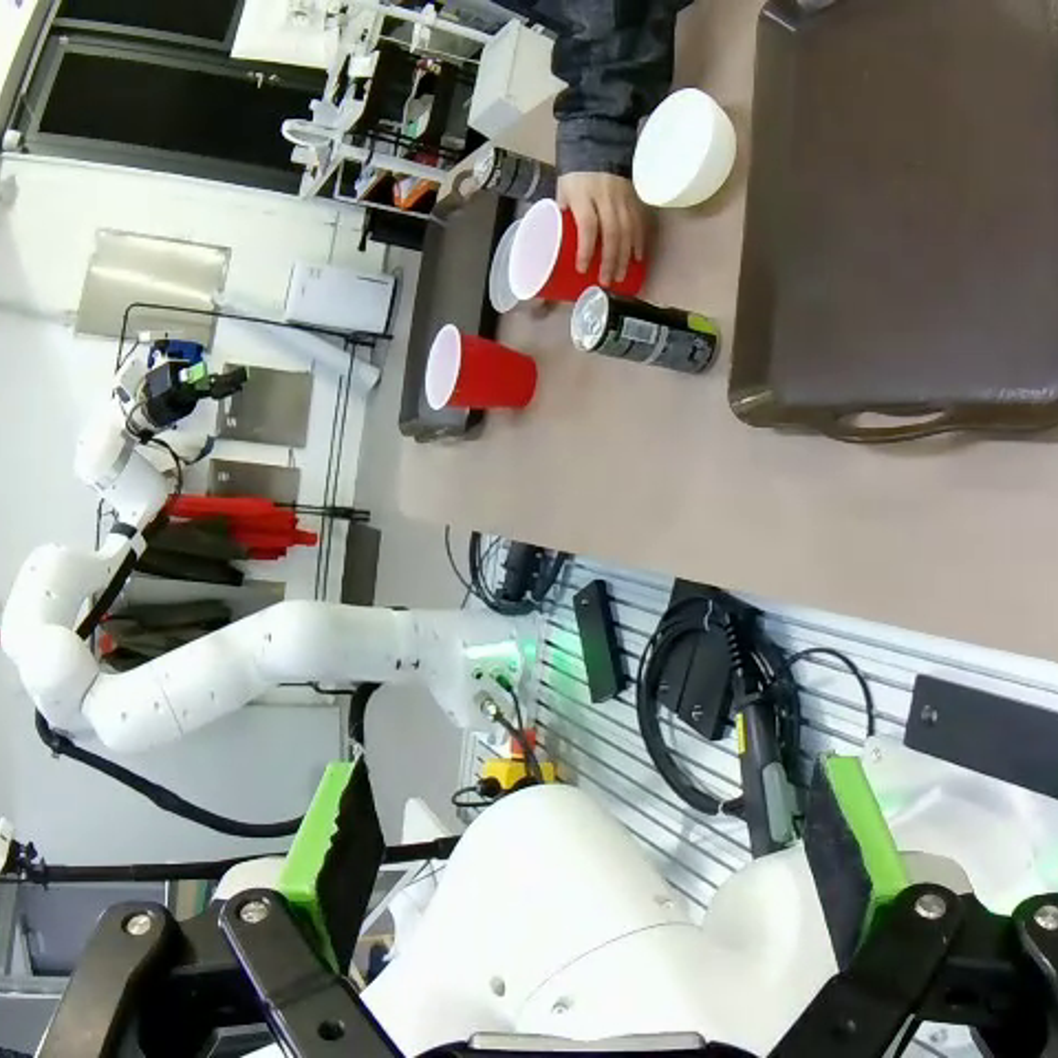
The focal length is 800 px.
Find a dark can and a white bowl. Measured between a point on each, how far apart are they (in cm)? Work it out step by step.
Dark can: pixel (622, 329), depth ≈ 59.5 cm
White bowl: pixel (686, 153), depth ≈ 61.7 cm
Offset in the image plane ≈ 17.7 cm
Depth offset = 61.7 - 59.5 = 2.2 cm
Straight-line distance = √(offset in the image plane² + depth offset²) = √(17.7² + 2.2²) = 17.8 cm
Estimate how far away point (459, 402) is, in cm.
88.3
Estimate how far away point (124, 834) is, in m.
4.01
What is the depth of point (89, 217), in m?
3.56
